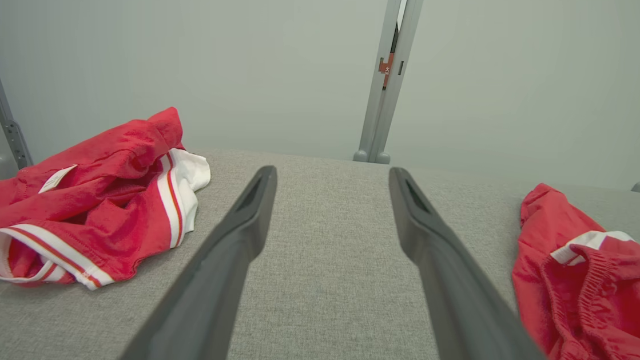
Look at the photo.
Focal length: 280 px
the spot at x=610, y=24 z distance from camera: 638 mm
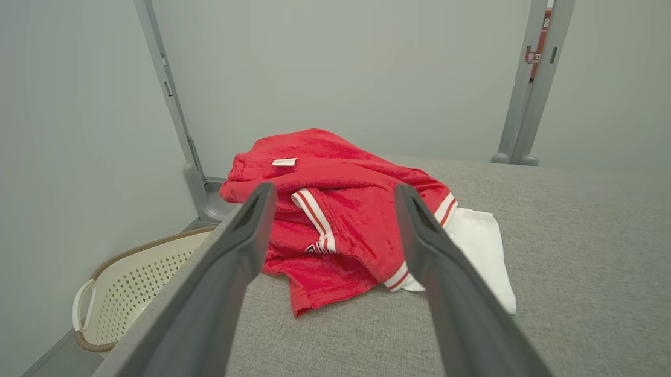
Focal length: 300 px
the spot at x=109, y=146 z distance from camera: 567 mm
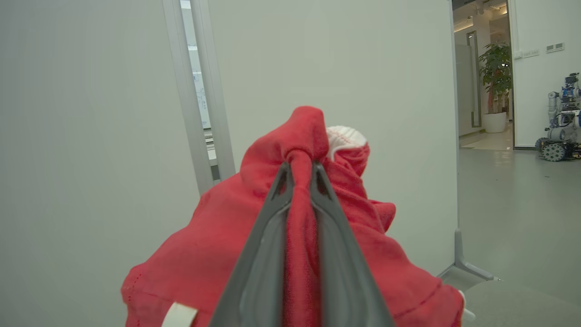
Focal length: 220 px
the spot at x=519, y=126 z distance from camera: 3067 mm
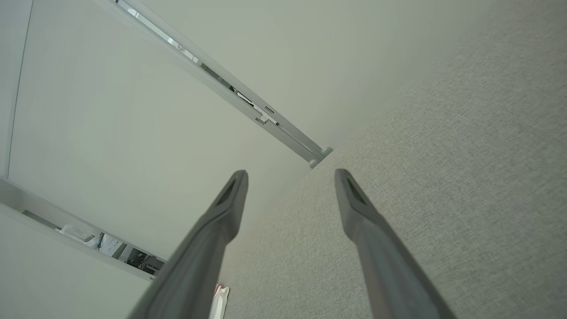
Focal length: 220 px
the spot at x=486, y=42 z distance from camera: 274 mm
